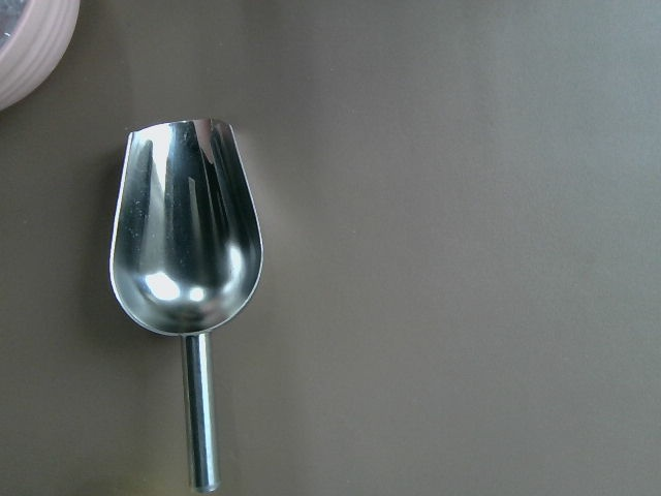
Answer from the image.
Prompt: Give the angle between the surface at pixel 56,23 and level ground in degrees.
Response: 76 degrees.

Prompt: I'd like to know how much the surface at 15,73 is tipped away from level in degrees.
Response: 77 degrees.

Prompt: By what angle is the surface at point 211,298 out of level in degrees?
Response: 28 degrees.

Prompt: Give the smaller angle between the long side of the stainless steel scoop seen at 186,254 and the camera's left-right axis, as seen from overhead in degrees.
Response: 89 degrees.

